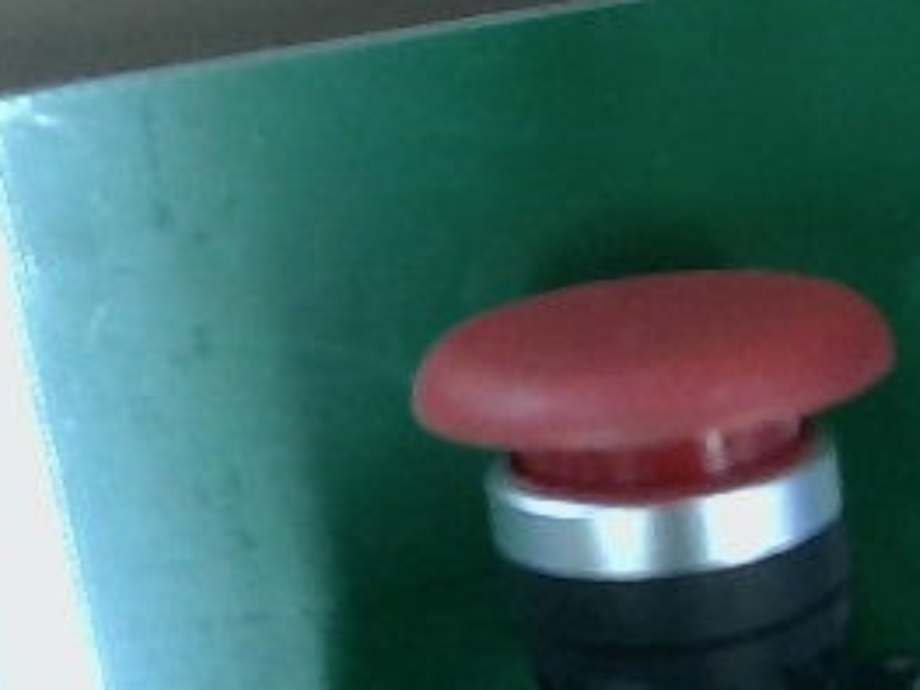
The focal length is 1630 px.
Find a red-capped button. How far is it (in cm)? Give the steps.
Location: (631, 383)
Opposite edges: (413, 405), (891, 363)
Size in pixels = sqrt((891 - 413)**2 + (405 - 363)**2) = 480 px
Real size ~ 4.2 cm
Distance = focal length * real size / size in pixels = 1630 * 4.2 / 480 = 14.3 cm
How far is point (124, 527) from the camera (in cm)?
16.2
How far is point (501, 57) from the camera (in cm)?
15.3
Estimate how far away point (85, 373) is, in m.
0.161
